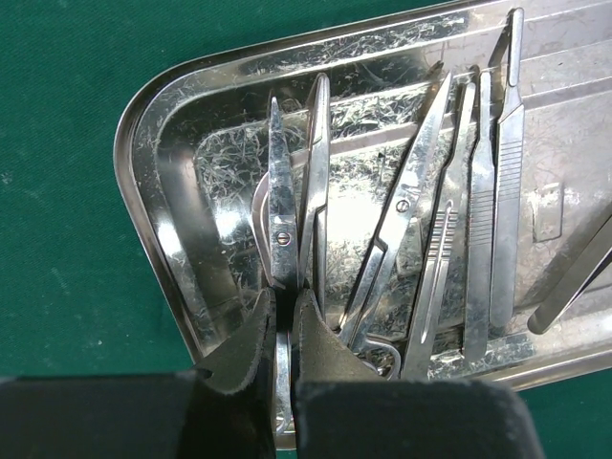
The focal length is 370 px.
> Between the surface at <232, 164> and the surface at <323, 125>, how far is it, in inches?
~1.3 in
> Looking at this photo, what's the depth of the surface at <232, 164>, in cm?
~12.8 cm
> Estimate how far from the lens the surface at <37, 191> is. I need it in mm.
~125 mm
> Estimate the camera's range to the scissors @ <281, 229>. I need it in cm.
~13.2 cm
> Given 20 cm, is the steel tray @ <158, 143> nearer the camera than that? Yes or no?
Yes
